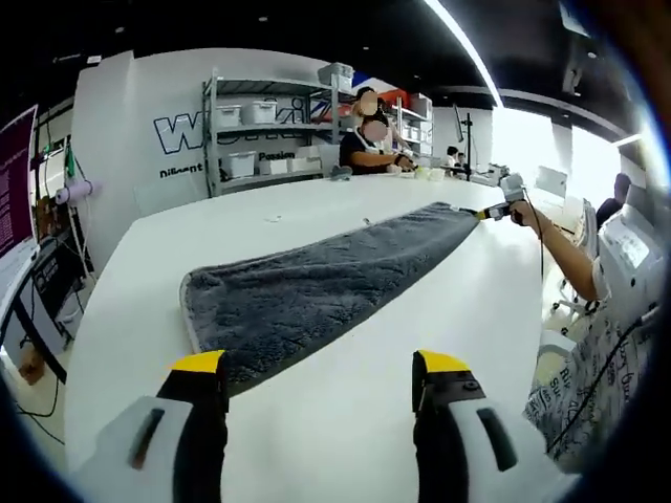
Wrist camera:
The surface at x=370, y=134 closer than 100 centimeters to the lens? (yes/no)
no
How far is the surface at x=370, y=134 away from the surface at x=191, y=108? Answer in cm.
204.6 centimeters
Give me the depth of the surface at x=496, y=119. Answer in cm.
392.8 centimeters
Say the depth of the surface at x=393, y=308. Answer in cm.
23.9 centimeters
